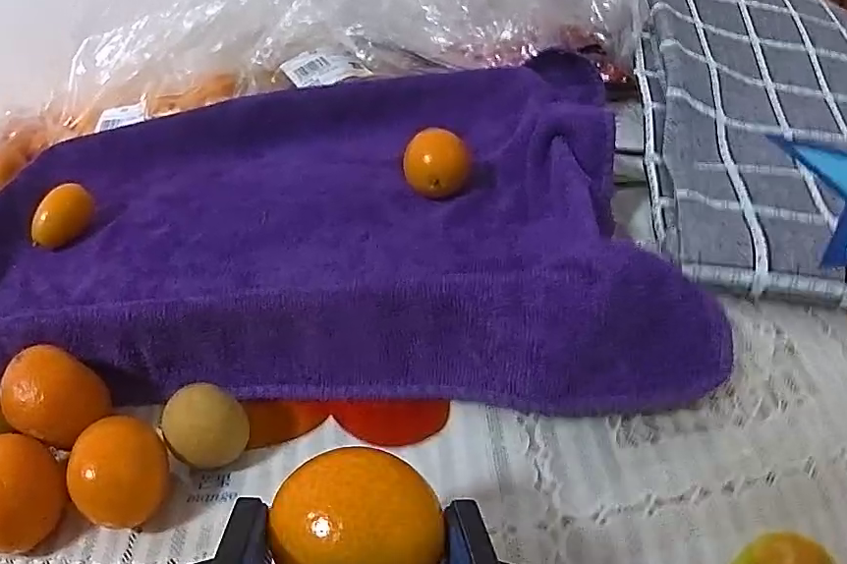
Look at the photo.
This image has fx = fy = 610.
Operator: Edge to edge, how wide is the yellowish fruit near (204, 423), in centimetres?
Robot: 2.7
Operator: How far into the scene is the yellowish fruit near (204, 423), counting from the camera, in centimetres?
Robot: 17.4
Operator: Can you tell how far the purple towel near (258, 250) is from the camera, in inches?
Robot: 10.6
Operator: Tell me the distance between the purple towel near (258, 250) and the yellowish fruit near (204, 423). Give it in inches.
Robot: 4.6
